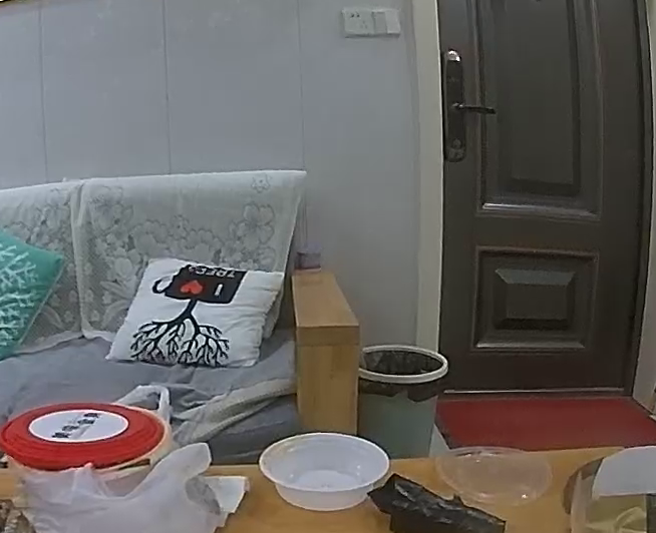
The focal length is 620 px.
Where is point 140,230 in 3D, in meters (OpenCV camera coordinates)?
(-0.519, -0.111, 1.677)

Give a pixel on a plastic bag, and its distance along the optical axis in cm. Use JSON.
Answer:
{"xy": [97, 484], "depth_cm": 47.5}

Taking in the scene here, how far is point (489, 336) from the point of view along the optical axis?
2.18 m

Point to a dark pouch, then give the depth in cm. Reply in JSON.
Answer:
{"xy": [443, 514], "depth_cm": 55.0}

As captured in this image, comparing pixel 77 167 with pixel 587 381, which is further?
pixel 587 381

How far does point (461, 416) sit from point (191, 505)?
165.9 centimetres

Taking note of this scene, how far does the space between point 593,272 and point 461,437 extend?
0.85m

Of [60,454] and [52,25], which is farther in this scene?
[52,25]

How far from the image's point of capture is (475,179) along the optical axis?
209.0 cm

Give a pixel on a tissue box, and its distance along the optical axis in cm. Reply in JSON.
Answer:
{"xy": [654, 519], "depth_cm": 46.6}

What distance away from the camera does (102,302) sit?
1.68 meters

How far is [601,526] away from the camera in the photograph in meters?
0.48

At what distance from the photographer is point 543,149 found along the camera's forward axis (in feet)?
6.88

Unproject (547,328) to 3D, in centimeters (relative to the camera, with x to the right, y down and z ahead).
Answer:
(82.2, 20.1, 219.6)

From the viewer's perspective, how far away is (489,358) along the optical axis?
2.19 m

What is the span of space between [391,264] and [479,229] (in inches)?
16.63

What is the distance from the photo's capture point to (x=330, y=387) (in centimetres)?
116.4

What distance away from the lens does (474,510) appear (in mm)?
562

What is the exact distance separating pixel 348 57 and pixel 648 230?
1.29m

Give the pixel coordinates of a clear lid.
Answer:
(494, 474)

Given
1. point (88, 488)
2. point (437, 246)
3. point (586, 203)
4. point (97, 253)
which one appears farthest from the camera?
point (586, 203)
